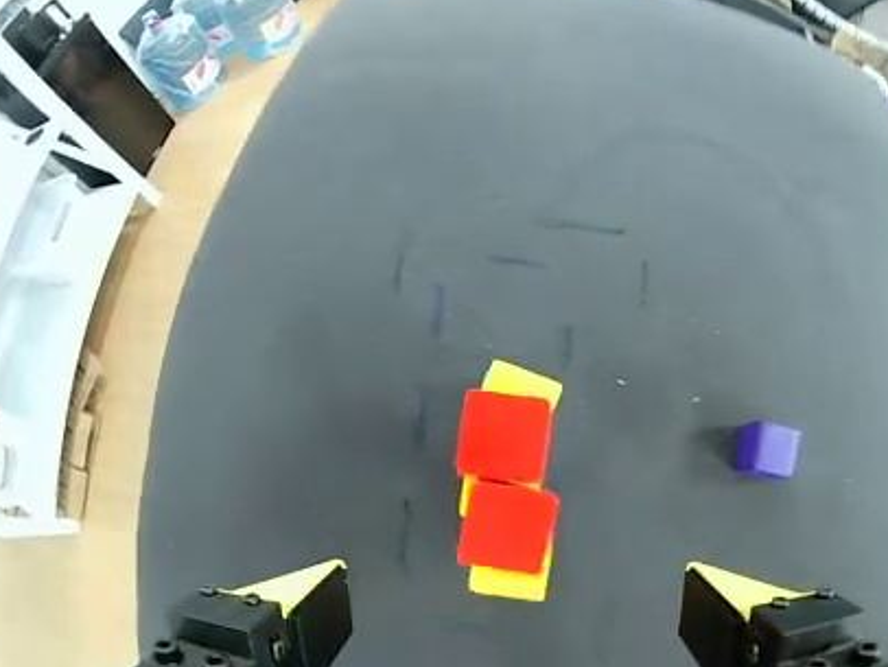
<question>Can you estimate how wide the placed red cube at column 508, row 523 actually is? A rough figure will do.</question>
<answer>About 3 cm.</answer>
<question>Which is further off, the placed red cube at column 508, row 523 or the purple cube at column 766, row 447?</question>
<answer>The purple cube.</answer>
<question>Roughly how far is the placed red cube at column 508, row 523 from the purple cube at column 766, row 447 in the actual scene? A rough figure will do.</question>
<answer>About 18 cm.</answer>
